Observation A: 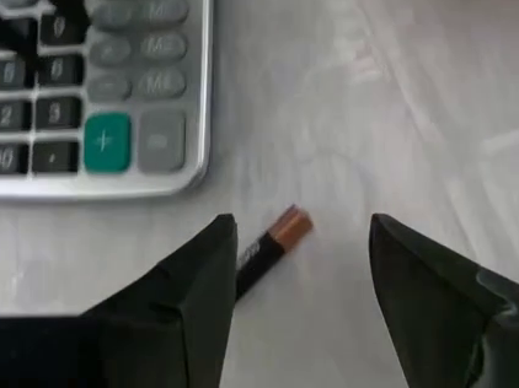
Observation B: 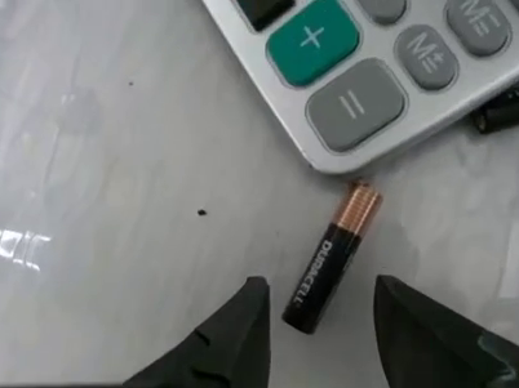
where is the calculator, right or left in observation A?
left

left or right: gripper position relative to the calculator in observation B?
left

